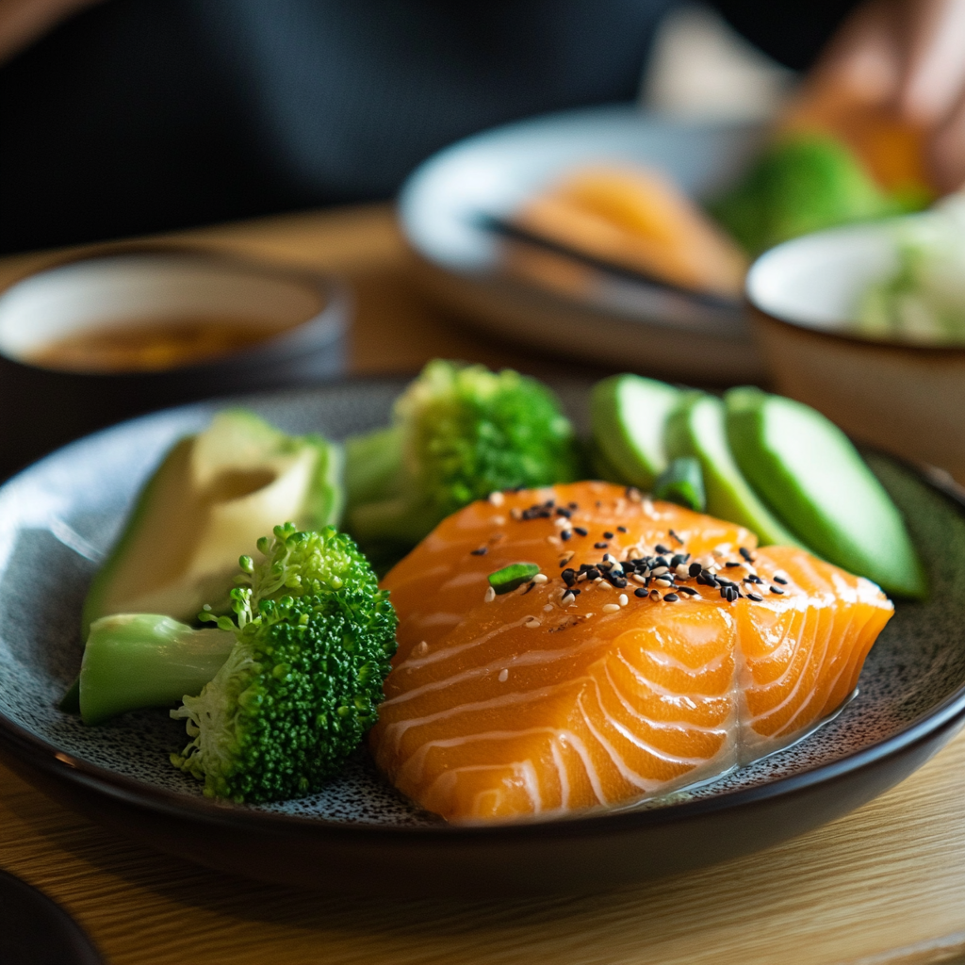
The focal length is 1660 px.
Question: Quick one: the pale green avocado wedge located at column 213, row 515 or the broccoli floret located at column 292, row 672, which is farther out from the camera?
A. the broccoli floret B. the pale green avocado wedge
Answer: B

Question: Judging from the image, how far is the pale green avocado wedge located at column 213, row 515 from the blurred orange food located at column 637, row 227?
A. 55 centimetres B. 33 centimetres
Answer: B

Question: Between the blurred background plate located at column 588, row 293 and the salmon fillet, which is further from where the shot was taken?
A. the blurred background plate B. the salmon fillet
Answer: A

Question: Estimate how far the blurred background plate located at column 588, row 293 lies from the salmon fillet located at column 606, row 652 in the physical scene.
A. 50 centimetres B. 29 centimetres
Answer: B

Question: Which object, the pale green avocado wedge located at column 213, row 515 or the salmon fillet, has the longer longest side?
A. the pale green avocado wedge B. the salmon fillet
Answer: B

